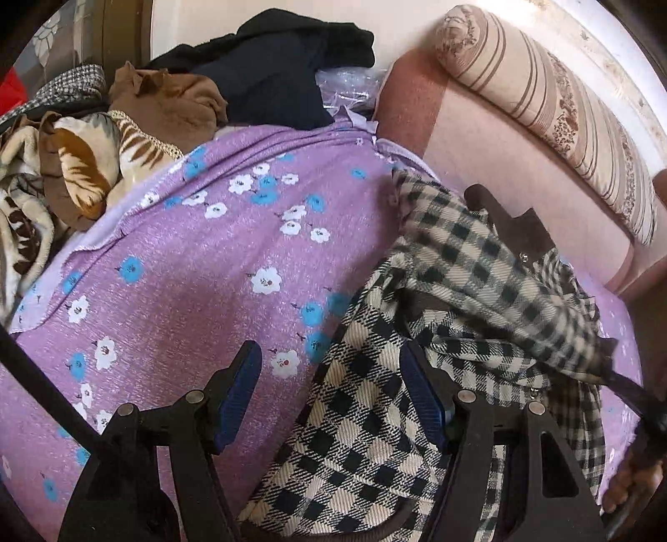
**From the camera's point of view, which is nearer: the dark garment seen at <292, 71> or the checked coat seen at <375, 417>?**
checked coat

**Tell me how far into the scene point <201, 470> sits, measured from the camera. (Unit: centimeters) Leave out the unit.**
4.4

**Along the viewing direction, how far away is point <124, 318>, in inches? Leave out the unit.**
5.9

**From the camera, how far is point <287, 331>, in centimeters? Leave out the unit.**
18.3

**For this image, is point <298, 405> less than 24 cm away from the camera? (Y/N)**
Y

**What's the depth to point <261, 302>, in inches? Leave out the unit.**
7.5

